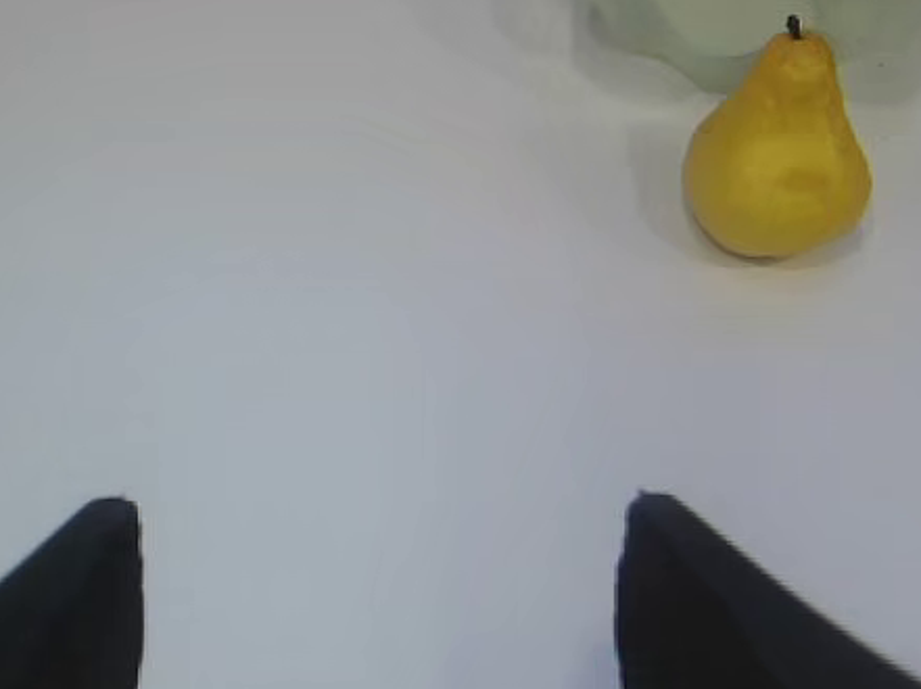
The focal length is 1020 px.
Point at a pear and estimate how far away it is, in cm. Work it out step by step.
Location: (777, 155)
Opposite edges: (722, 103), (863, 217)
Apparent size = √((863 − 722)² + (217 − 103)²) = 181 px
True size ≈ 7.0 cm
Depth = focal length × true size / apparent size = 1020 × 7.0 / 181 = 39.4 cm
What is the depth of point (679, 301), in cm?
42.3
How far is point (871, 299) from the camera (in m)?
0.421
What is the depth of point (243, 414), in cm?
39.6
